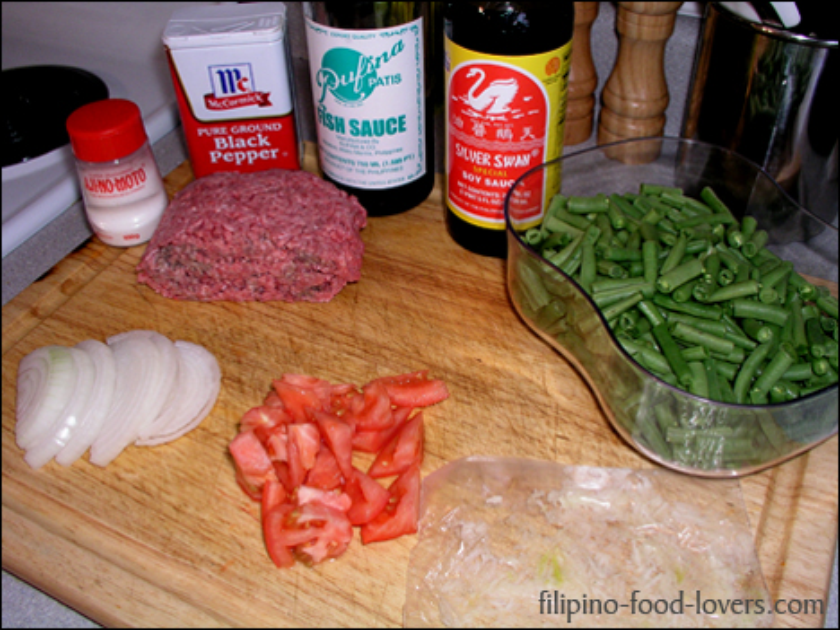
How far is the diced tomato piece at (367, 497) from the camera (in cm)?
37.4
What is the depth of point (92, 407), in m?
0.403
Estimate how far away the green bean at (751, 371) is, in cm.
38.5
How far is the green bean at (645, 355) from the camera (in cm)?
39.3
